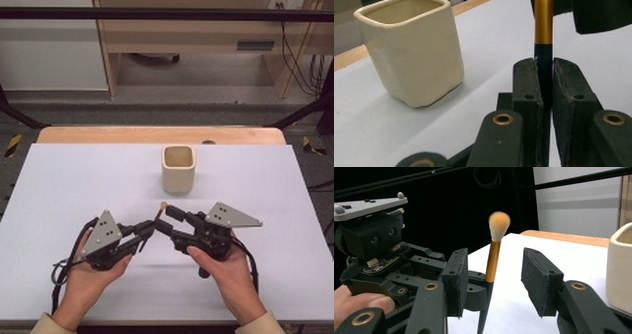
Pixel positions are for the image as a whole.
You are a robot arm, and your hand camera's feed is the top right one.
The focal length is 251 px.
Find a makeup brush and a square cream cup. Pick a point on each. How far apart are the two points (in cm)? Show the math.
Makeup brush: at (544, 2), depth ≈ 9.1 cm
Square cream cup: at (412, 47), depth ≈ 24.4 cm
Offset across the image ≈ 11.3 cm
Depth offset = 24.4 − 9.1 = 15.3 cm
Straight-line distance = √(offset across the image² + depth offset²) = √(11.3² + 15.3²) = 19.0 cm
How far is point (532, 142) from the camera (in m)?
0.08
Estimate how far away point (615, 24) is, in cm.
8.9
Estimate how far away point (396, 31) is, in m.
0.23
